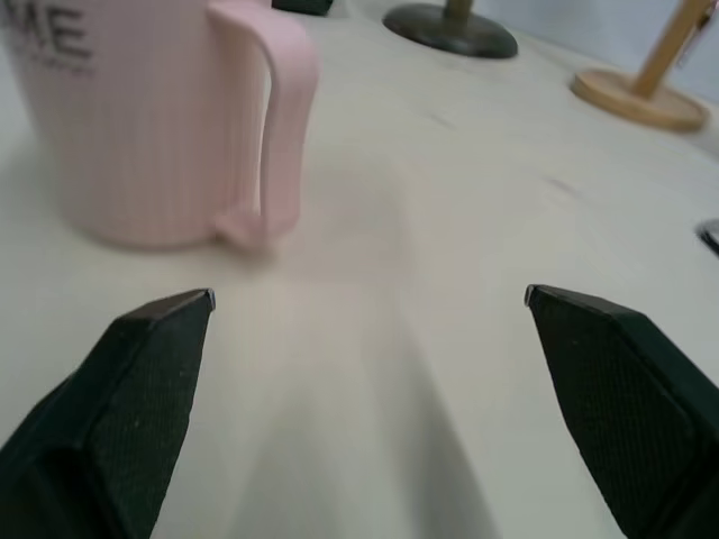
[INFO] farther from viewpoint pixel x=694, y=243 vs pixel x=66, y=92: pixel x=694, y=243
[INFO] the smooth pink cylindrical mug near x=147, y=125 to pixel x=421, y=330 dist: 11.6 cm
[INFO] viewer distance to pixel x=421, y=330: 16.4 cm
